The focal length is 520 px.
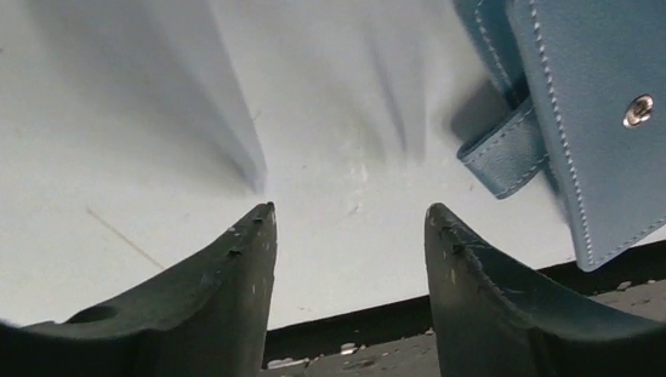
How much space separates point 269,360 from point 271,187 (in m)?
0.086

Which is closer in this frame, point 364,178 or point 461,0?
point 461,0

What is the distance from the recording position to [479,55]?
0.133 metres

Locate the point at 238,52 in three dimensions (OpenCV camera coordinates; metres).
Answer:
(-0.023, -0.033, 0.126)

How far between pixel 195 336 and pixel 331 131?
0.269ft

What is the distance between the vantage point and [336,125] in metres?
0.143

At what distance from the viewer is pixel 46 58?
122 mm

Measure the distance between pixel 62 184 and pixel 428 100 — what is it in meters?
0.103

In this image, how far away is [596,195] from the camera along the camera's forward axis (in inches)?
5.50

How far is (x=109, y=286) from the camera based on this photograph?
0.174 metres

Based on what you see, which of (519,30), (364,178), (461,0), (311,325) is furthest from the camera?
(311,325)

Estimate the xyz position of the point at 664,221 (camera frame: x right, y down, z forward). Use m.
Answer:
(0.102, 0.010, 0.156)

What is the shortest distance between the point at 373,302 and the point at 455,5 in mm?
113

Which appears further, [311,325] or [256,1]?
[311,325]

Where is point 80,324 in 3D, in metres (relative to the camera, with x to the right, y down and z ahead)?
(-0.032, 0.017, 0.070)

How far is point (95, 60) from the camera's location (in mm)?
124

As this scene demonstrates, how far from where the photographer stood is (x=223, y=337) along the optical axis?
0.087 metres

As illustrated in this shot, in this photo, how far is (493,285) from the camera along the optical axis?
8.8 centimetres

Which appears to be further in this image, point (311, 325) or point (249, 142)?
point (311, 325)

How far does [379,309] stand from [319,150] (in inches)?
3.15

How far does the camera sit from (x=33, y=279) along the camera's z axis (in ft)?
0.550

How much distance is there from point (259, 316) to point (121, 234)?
0.212 ft

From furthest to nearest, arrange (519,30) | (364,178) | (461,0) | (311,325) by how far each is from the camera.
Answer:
(311,325), (364,178), (461,0), (519,30)
